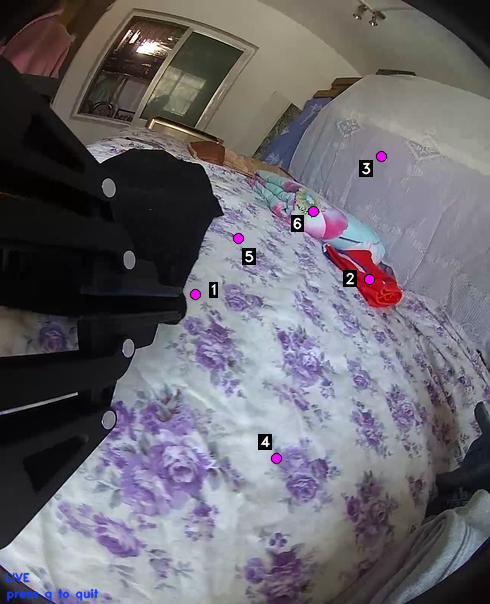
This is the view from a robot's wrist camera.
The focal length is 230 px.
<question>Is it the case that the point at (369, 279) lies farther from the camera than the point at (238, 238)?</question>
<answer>yep</answer>
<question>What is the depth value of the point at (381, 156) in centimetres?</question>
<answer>approx. 70.9 cm</answer>
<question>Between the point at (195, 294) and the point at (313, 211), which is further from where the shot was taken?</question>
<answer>the point at (313, 211)</answer>
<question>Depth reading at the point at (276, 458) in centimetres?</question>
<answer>approx. 12.0 cm</answer>
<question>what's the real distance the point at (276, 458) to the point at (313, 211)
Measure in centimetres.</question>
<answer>approx. 59.9 cm</answer>
